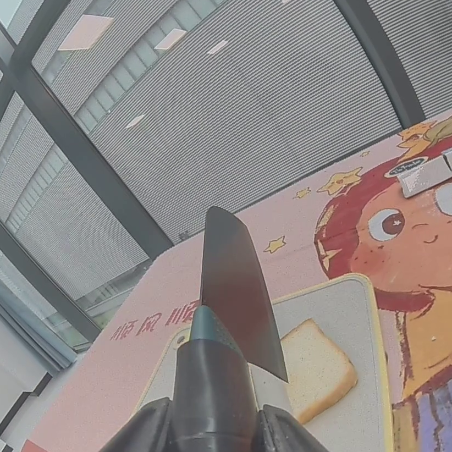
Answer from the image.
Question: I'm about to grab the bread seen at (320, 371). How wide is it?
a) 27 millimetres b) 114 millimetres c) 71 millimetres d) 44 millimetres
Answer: d) 44 millimetres

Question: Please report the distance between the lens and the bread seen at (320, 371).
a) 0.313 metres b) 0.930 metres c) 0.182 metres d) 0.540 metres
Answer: c) 0.182 metres

